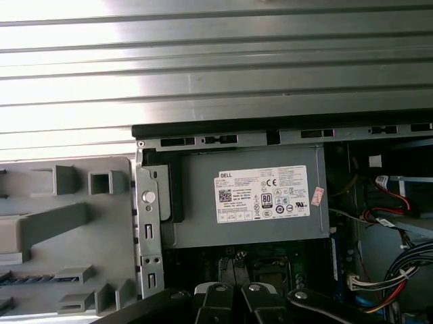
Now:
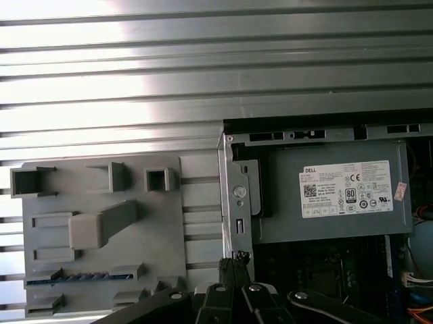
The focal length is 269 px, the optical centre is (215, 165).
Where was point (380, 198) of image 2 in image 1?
[297, 203]
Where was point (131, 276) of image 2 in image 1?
[77, 279]
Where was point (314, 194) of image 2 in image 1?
[230, 199]
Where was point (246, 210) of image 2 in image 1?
[155, 215]
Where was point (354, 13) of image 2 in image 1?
[307, 15]
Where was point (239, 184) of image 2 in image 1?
[148, 189]
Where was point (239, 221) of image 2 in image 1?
[148, 226]
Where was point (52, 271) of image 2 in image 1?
[1, 274]
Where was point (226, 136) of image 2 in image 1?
[138, 142]
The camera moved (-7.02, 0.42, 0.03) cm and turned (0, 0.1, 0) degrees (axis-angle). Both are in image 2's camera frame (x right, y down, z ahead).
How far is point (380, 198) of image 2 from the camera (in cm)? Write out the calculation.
Match in image 1: (297, 203)
Lens distortion: small
Corrected for the turn = (297, 203) rotated by (0, -0.1, 0) degrees = (296, 203)
Parallax in x = 296 − 380 = -84 px
Pixels from centre = 296 − 215 = 81 px
Depth = (focal length × move right − pixels from centre × move ahead) / parallax = (269 × (-7.02) − 81 × 0.03) / (-84) = (-1888.38 − 2.43) / (-84) = -1890.81 / (-84) = 22.5 cm
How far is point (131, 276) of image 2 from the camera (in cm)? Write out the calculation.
Match in image 1: (77, 279)
Lens distortion: small
Corrected for the turn = (77, 279) rotated by (0, -0.1, 0) degrees = (76, 279)
Parallax in x = 76 − 131 = -55 px
Pixels from centre = 76 − 215 = -139 px
Depth = (focal length × move right − pixels from centre × move ahead) / parallax = (269 × (-7.02) − (-139) × 0.03) / (-55) = (-1888.38 − (-4.17)) / (-55) = -1884.21 / (-55) = 34.3 cm
